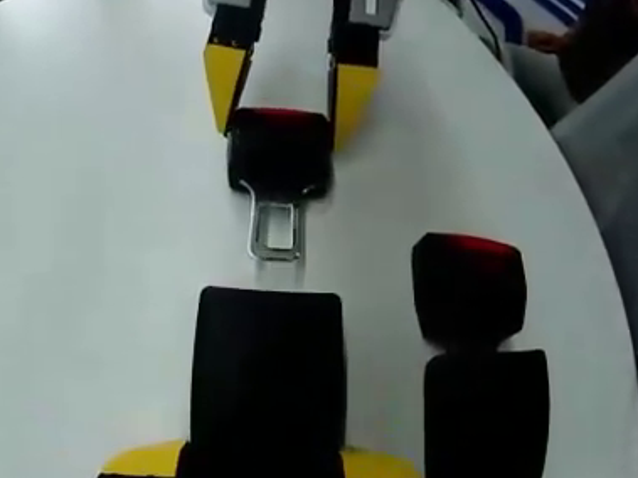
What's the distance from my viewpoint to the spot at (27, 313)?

~0.124 m

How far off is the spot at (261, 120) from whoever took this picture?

~0.177 m

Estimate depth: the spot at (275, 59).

~0.252 m

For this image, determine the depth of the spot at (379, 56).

~0.280 m

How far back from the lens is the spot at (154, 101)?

~0.209 m

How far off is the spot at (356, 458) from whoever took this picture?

~0.089 m

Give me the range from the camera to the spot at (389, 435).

~0.129 m

